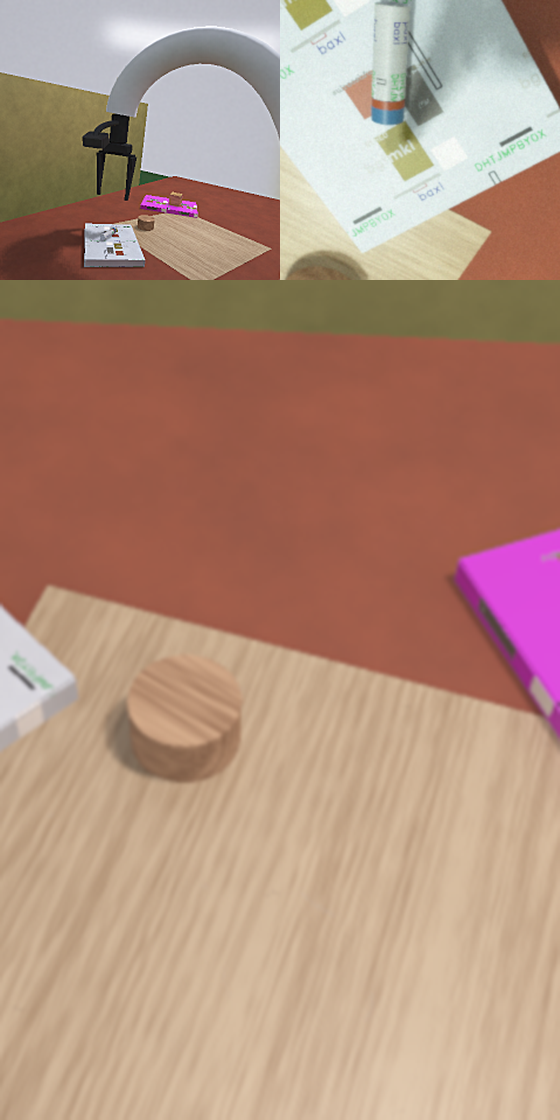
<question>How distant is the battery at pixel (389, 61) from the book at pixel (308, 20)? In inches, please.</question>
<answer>1.6in</answer>
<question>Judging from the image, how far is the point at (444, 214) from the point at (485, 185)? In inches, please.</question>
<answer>Around 1.4in, point to point.</answer>
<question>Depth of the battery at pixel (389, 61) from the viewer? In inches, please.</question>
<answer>8.0in or so.</answer>
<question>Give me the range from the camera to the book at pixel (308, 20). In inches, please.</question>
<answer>Around 8.4in.</answer>
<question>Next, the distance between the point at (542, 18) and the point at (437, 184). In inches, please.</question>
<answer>My estimate is 3.6in.</answer>
